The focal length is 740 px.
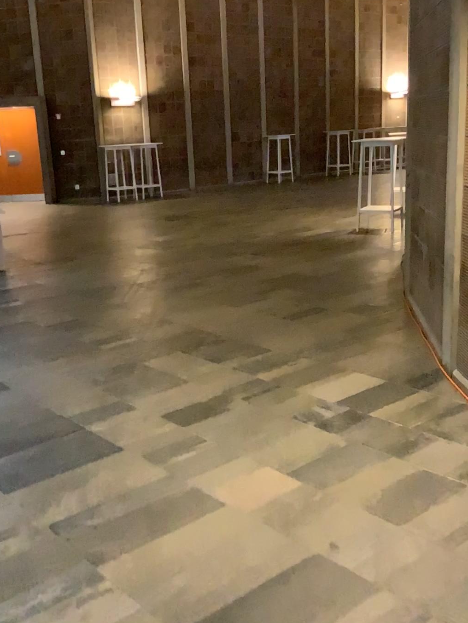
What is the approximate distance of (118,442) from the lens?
3.46 metres

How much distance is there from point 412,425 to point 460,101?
69.8 inches

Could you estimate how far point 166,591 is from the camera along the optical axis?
2.35m

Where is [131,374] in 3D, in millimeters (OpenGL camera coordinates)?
(-608, -374, -4394)

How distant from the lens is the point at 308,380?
13.8 ft

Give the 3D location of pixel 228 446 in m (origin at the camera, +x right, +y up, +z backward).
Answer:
(-0.02, -0.62, -3.39)

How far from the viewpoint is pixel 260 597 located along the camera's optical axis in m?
2.30

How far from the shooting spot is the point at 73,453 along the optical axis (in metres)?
3.36

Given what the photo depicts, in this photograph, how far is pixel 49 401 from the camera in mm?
4000

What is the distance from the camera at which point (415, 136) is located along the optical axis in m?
4.84

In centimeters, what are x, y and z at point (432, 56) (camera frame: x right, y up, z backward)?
(118, 152, -440)

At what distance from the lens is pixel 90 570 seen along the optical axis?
247 cm

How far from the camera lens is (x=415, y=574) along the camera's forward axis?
2.40 m

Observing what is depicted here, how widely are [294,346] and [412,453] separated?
164 centimetres
